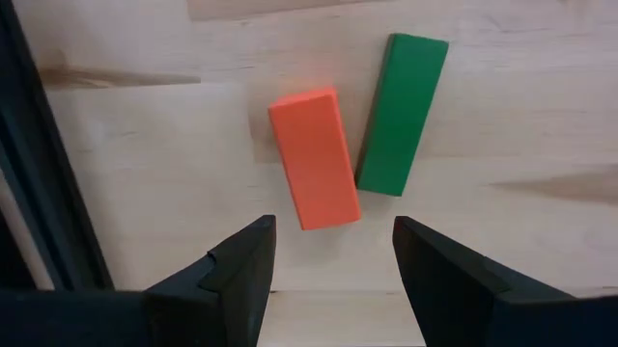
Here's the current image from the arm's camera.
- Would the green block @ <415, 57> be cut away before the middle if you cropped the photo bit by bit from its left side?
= no
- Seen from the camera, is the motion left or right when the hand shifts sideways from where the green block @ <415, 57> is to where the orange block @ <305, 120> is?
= left
